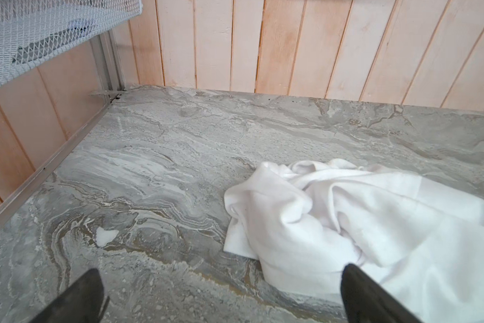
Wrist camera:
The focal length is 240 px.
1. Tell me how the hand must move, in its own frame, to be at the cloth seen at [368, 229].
Move 93 millimeters right, 26 millimeters down and 49 millimeters forward.
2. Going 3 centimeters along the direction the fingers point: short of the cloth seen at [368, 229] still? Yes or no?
Yes.
